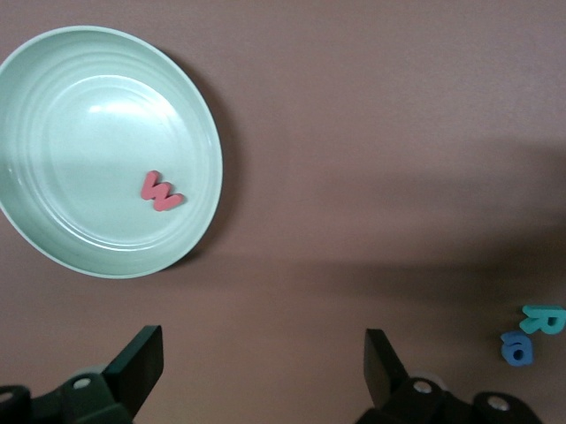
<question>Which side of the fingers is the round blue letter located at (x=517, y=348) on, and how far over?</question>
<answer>Probably 22.6 centimetres right.</answer>
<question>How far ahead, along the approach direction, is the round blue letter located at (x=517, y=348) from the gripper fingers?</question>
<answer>14.7 centimetres or so.</answer>
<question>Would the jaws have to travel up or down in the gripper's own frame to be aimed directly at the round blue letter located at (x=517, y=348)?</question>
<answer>You'd move down.</answer>
